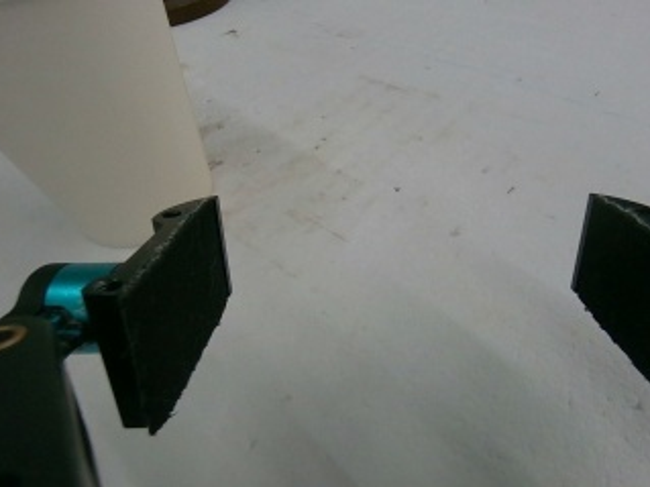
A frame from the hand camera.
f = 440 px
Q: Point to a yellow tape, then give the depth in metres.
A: I can't spot any yellow tape.
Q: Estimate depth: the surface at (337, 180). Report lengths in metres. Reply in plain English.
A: Seen from the camera, the surface at (337, 180) lies at a depth of 0.182 m.
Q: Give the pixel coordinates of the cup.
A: (78, 111)
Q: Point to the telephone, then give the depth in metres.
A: This photo doesn't show any telephone.
